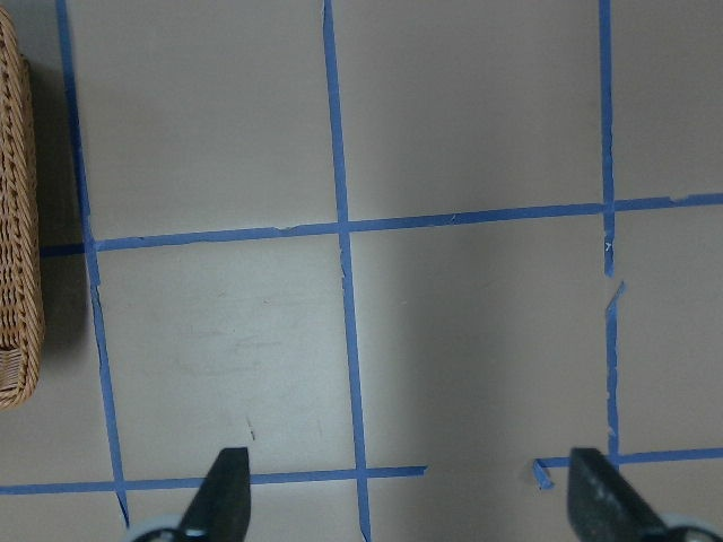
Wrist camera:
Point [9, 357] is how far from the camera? 48.4 cm.
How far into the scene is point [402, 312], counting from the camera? 48.8 cm.
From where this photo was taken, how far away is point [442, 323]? 48.8 cm.
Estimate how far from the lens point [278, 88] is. 46.8 cm.
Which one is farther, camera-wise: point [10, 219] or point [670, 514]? Point [670, 514].
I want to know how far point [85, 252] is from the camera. 49.1 cm.
